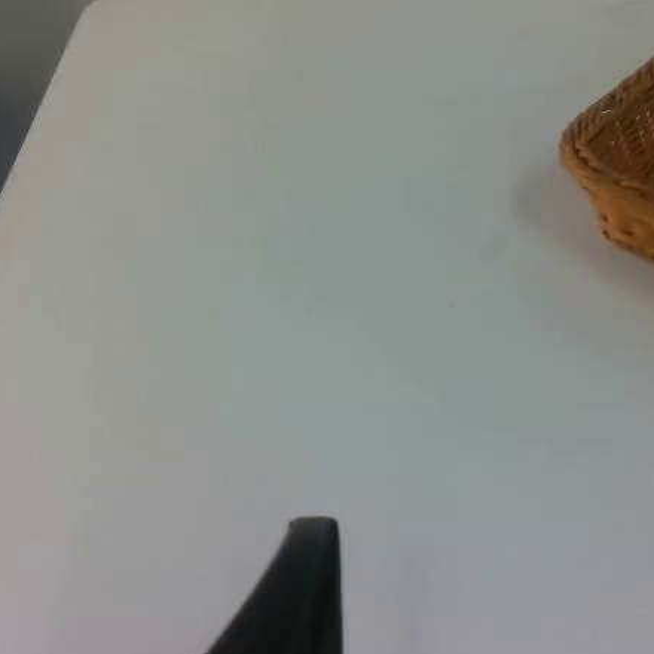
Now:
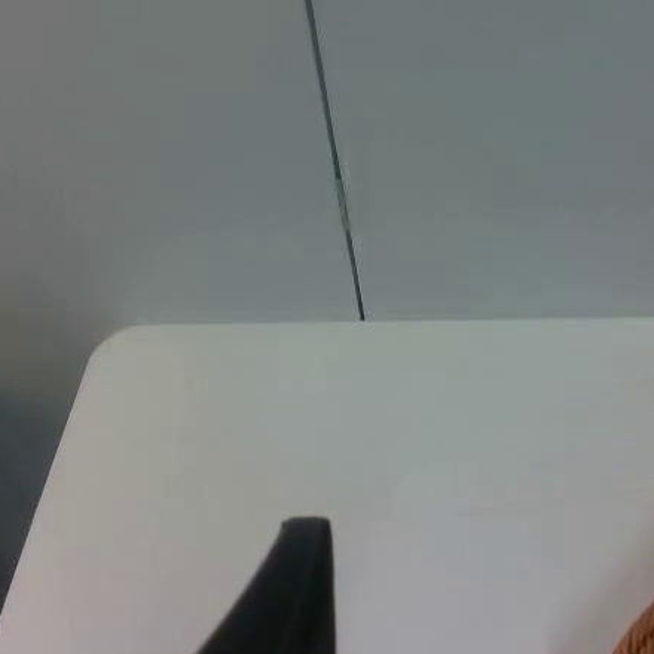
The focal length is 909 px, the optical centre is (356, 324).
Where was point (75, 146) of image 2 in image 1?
out of view
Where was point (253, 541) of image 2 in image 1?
[239, 133]
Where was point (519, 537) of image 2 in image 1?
[484, 117]
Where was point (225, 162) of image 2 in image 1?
out of view
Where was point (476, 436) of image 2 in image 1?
[446, 54]
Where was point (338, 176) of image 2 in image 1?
out of view
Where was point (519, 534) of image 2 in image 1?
[484, 115]
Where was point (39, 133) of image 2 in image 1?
out of view
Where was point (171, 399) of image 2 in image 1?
[158, 42]
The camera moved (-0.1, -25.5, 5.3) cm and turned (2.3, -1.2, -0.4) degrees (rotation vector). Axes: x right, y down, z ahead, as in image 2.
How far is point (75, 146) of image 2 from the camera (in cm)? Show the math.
Same point in image 1: out of view, so can't triangulate
Estimated depth ~ 60.9 cm
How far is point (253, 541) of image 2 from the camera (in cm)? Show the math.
Same point in image 1: (239, 133)
Lens distortion: small
Corrected for the turn = (239, 133) rotated by (-2.3, 1.2, 0.4) degrees = (260, 170)
Shift in y = 170 - 541 = -371 px
Pixels from centre = 170 - 324 = -154 px
Depth = (focal length * move down - pixels from centre * move ahead) / shift = (909 * (-25.5) - (-154) * 5.3) / (-371) = (-23179.5 - (-816.2)) / (-371) = -22363.3 / (-371) = 60.3 cm
